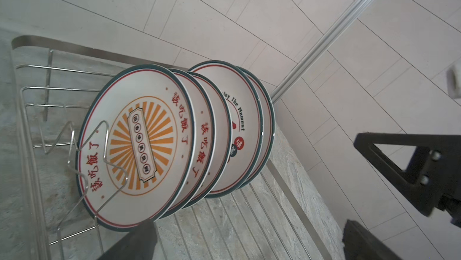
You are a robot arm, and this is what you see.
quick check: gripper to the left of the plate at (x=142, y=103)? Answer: No.
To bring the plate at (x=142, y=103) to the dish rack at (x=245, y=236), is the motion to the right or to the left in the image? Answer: Right.
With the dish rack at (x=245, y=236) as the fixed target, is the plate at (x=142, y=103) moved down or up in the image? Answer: Down.
